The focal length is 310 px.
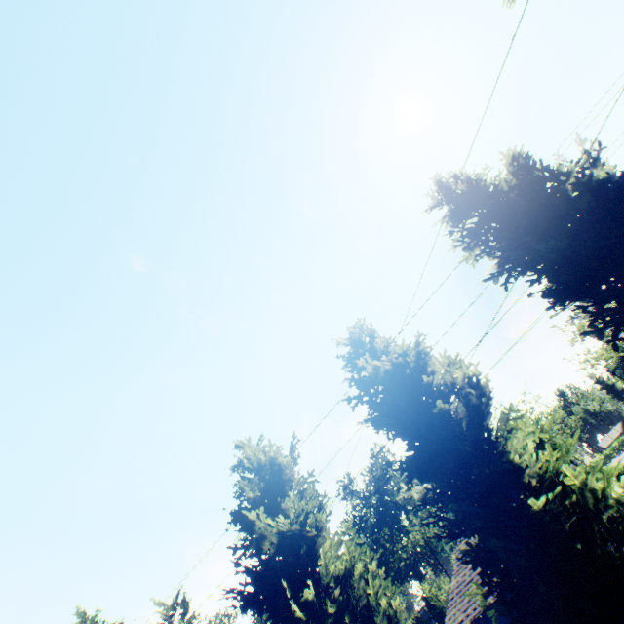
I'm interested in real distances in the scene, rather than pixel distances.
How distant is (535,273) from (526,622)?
6921 mm

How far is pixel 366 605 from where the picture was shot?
7.68 meters

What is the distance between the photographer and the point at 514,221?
8.02 m

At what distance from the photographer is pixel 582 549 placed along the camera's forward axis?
573 centimetres

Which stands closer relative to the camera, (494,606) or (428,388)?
(494,606)

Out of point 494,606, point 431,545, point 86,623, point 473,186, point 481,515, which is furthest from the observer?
point 431,545

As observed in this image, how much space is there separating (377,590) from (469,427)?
5064mm

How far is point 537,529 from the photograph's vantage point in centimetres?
592

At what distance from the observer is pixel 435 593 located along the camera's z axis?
1759 inches

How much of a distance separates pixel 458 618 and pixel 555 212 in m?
28.0

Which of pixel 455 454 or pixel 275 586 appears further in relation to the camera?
pixel 275 586

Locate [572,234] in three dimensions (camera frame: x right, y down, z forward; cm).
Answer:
(583, -173, 698)

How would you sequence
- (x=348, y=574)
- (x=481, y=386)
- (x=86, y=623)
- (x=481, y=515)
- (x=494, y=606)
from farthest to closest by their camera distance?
(x=86, y=623) > (x=348, y=574) > (x=481, y=386) > (x=481, y=515) > (x=494, y=606)

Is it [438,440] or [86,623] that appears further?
[86,623]

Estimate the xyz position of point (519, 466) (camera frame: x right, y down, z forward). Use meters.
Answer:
(3.91, 2.92, 5.89)

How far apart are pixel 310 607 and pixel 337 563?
1.17m

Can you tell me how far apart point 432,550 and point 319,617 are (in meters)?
79.2

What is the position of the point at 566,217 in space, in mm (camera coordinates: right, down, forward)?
(5382, -1986, 6586)

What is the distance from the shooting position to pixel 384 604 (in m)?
7.23

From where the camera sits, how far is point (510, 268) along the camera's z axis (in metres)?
8.09

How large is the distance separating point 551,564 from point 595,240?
21.5 feet

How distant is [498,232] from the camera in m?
8.94

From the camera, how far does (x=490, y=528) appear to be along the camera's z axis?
21.0ft
